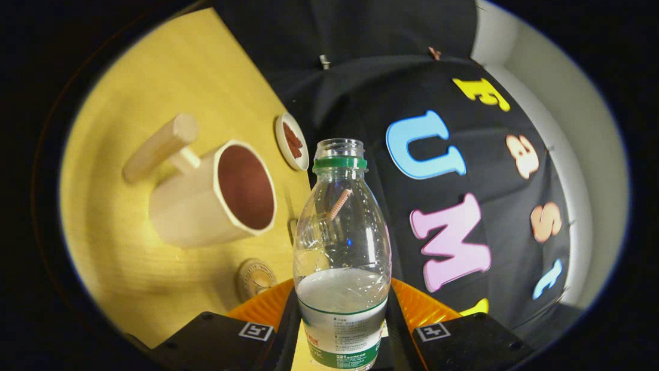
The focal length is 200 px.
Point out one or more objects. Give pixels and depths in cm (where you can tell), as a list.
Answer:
- table (137, 109)
- cup (215, 195): 9.5 cm

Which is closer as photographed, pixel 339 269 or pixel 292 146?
pixel 339 269

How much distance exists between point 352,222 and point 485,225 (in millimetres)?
756

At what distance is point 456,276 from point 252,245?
67.8 centimetres

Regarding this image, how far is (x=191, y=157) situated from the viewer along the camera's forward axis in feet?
0.33

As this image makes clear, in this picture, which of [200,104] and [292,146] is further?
[292,146]

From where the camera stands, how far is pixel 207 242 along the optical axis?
0.379ft

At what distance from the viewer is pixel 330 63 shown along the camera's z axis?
884mm

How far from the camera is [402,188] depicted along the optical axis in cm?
67.1

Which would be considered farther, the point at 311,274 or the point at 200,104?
the point at 200,104

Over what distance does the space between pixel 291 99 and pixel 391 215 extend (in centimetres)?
82.6

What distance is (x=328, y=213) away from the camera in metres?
0.09

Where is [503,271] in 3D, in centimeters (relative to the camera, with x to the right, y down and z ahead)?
(69.4, 38.3, 47.0)

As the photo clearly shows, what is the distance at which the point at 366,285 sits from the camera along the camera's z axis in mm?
83

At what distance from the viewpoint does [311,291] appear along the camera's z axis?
86 millimetres

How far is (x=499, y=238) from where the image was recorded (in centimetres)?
52.5

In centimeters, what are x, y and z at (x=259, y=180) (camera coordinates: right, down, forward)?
(-6.2, -0.6, 16.8)

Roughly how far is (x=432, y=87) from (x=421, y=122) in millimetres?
334
